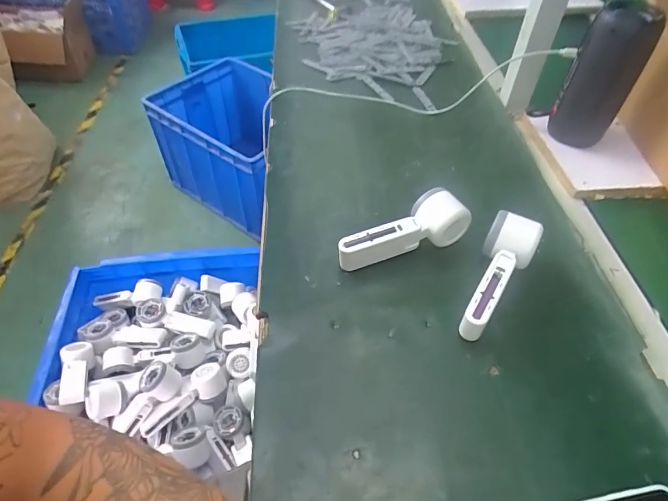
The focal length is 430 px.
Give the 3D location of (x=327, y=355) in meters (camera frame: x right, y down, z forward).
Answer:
(-0.006, 0.109, 0.444)

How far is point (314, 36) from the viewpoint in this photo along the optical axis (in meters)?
1.00

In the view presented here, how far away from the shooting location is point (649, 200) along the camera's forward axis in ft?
2.04

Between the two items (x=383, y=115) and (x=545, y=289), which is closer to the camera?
(x=545, y=289)

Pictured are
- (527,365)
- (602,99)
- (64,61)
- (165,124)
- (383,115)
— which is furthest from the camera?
(64,61)

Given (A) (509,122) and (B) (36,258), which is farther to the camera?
(B) (36,258)

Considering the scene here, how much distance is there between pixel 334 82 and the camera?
2.781 ft

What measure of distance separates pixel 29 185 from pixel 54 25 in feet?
3.74

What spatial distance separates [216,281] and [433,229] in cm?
62.9

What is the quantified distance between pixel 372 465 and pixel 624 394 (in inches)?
10.19

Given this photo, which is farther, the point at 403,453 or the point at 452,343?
the point at 452,343

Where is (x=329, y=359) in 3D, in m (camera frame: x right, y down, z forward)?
(-0.004, 0.112, 0.442)

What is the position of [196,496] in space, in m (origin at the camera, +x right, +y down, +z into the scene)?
(-0.095, 0.170, 0.297)

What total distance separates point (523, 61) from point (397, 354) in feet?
1.74

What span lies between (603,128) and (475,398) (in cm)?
47.7

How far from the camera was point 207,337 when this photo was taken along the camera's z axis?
0.93m

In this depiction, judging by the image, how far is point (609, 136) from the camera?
68.8cm

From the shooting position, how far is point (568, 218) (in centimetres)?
58.0

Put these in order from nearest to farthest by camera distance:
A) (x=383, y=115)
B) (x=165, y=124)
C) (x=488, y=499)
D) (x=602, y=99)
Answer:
(x=488, y=499) → (x=602, y=99) → (x=383, y=115) → (x=165, y=124)

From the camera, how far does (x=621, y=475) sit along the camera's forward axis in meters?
0.37

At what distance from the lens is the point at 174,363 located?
847mm

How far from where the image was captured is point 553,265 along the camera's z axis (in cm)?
51.6

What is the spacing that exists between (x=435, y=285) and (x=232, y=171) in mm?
1003
